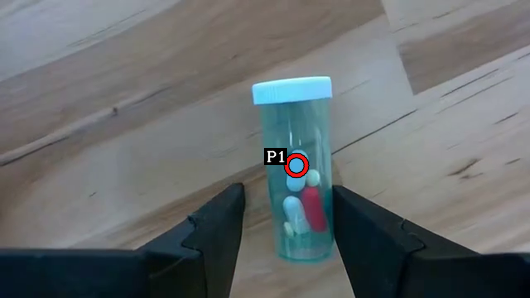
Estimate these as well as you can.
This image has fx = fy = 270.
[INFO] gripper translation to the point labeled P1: 0.1 centimeters to the right, 1.5 centimeters up, 0.1 centimeters back.
